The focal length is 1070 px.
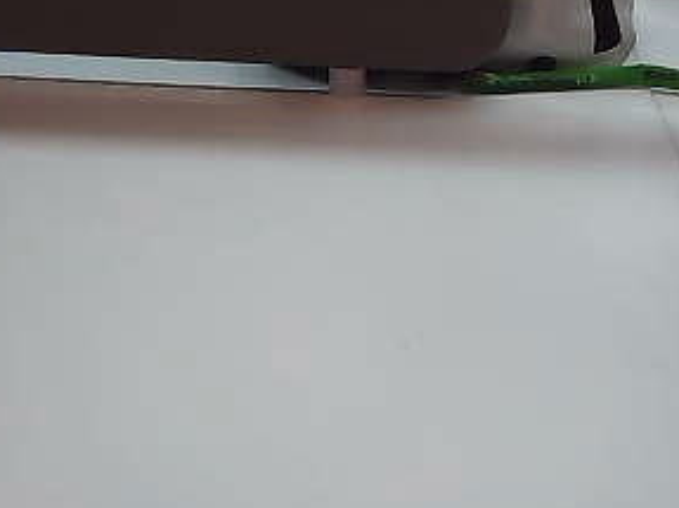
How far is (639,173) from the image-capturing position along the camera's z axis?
0.596m

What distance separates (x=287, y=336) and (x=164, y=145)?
0.226 meters

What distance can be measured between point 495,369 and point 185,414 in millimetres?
121

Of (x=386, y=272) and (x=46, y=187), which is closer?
(x=386, y=272)

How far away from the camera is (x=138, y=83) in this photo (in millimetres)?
728

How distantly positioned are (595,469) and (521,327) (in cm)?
9.5

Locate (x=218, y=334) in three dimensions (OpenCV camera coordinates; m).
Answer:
(-0.049, 0.033, 0.438)

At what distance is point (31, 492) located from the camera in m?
0.347

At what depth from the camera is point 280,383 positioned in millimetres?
407

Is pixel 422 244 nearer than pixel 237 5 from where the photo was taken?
Yes

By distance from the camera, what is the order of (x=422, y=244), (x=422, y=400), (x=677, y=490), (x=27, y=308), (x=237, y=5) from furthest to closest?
(x=237, y=5) > (x=422, y=244) > (x=27, y=308) > (x=422, y=400) > (x=677, y=490)

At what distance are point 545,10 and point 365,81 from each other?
5.01 inches

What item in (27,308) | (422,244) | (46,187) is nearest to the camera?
(27,308)

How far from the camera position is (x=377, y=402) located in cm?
39.6

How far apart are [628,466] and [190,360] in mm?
170

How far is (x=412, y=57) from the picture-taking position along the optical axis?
0.685m

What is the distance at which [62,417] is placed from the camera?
15.20 inches

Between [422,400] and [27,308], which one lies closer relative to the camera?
[422,400]

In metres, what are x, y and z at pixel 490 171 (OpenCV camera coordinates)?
(0.084, -0.046, 0.598)

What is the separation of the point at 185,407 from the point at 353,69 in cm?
36.1

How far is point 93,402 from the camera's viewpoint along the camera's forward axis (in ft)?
1.292

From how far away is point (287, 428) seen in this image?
1.247 feet

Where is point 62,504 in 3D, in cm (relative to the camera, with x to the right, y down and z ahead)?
(-8.9, 8.1, 34.3)
